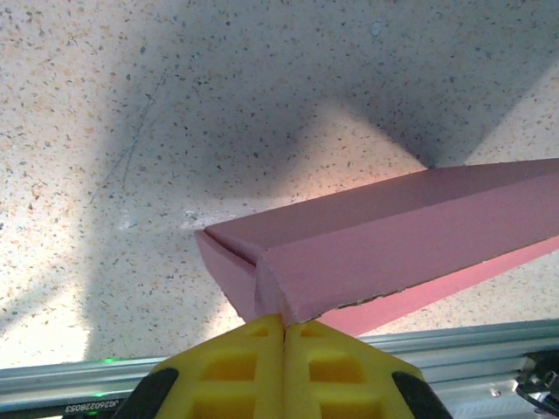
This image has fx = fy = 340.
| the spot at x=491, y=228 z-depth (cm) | 12.1 |
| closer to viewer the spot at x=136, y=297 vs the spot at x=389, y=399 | spot at x=389, y=399 |
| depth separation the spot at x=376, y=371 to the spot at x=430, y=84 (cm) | 18.7 |
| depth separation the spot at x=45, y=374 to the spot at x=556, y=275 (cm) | 7.6 |
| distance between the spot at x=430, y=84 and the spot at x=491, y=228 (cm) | 16.6 |
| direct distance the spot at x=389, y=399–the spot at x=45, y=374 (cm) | 35.0 |
